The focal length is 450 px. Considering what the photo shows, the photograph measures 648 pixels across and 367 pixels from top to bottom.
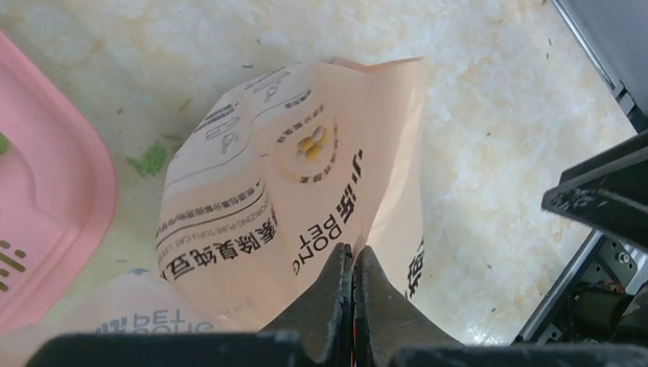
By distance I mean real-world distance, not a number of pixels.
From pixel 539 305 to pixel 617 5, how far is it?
1.277ft

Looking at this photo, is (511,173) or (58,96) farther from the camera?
(511,173)

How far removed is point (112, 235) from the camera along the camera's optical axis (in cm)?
37.2

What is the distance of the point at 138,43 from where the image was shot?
1.256ft

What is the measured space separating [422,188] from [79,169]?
0.308 metres

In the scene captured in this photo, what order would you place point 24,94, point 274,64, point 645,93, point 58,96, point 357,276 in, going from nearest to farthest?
point 357,276
point 24,94
point 58,96
point 274,64
point 645,93

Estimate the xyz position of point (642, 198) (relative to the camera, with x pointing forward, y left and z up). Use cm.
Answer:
(23.8, -17.7, -0.8)

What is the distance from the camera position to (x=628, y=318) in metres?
0.416

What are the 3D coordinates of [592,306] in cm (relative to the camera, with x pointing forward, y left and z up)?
(48.2, -30.2, -13.9)

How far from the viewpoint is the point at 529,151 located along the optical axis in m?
0.508

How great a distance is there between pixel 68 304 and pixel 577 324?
51.3 cm

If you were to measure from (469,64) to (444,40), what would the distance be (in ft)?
0.128

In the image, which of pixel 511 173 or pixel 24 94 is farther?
pixel 511 173

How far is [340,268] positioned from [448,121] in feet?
1.271

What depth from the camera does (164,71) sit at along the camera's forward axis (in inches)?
15.28

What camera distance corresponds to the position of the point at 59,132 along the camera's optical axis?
277 millimetres

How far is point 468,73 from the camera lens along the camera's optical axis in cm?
48.3

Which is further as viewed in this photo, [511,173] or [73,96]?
[511,173]

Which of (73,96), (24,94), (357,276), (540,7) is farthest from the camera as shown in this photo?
(540,7)

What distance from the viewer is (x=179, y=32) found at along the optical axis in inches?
15.46

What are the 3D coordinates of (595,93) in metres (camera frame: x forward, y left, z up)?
(0.542, -0.339, 0.112)

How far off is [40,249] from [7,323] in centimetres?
4.7

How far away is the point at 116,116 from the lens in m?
0.376
